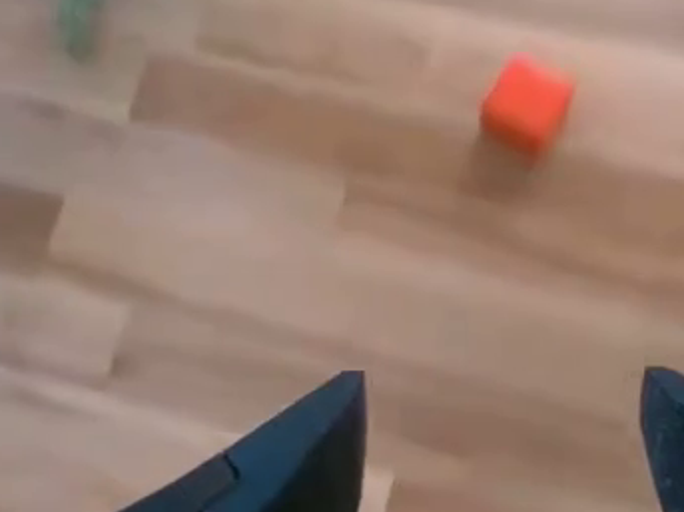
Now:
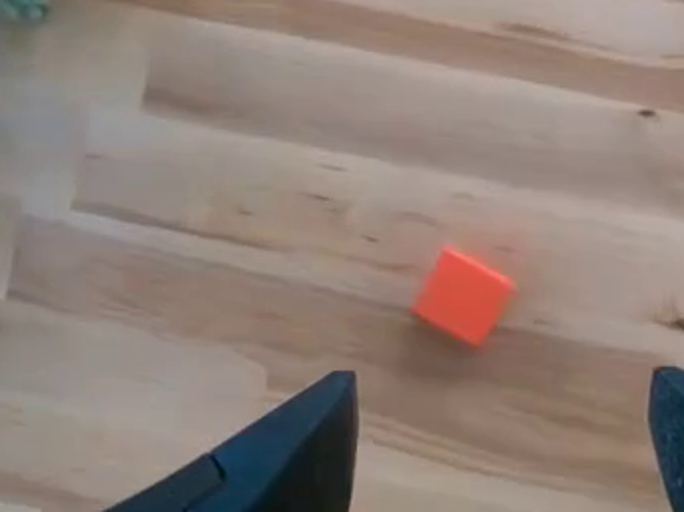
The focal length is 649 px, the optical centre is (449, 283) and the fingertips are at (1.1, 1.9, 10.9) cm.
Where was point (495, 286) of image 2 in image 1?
[556, 88]
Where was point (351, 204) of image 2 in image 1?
[434, 46]
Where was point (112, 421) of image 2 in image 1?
[204, 228]
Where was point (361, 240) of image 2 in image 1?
[440, 74]
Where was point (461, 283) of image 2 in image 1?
[524, 84]
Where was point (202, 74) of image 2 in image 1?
out of view
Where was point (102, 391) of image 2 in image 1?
[199, 201]
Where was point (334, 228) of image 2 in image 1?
[417, 65]
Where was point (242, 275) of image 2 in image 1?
[332, 104]
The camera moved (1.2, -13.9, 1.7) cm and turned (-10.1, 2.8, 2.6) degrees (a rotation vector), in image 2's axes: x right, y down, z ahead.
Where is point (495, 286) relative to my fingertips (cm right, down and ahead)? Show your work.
Match in image 1: (556, 88)
Lens distortion: small
Without the rotation = (556, 88) rotated by (10.1, -2.8, -2.6) degrees = (518, -48)
Parallax in y = -48 - 286 = -334 px
Pixels from centre = -48 - 283 = -331 px
Depth = (focal length * move down - pixels from centre * move ahead) / parallax = (649 * (-13.9) - (-331) * 1.7) / (-334) = (-9021.1 - (-562.7)) / (-334) = -8458.4 / (-334) = 25.3 cm
Right of the camera = (x - centre x) * depth / focal length = (495 - 449) * 25.3 / 649 = 1.8 cm
Down from the camera = (y - centre y) * depth / focal length = (286 - 283) * 25.3 / 649 = 0.1 cm
Offset = (right, down, depth) - fingertips = (1.8, 0.1, 25.3) - (1.1, 1.9, 10.9) = (0.7, -1.8, 14.4) cm
Is that point where the fingertips would close? no
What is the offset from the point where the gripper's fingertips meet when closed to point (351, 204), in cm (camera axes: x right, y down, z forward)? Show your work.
Match in image 1: (434, 46)
Lens distortion: small
Without the rotation = (434, 46) rotated by (10.1, -2.8, -2.6) degrees = (385, -93)
Parallax in y = -93 - 204 = -297 px
Pixels from centre = -93 - 283 = -376 px
Depth = (focal length * move down - pixels from centre * move ahead) / parallax = (649 * (-13.9) - (-376) * 1.7) / (-297) = (-9021.1 - (-639.2)) / (-297) = -8381.9 / (-297) = 28.2 cm
Right of the camera = (x - centre x) * depth / focal length = (351 - 449) * 28.2 / 649 = -4.3 cm
Down from the camera = (y - centre y) * depth / focal length = (204 - 283) * 28.2 / 649 = -3.4 cm
Offset = (right, down, depth) - fingertips = (-4.3, -3.4, 28.2) - (1.1, 1.9, 10.9) = (-5.4, -5.3, 17.3) cm
Is that point where the fingertips would close? no
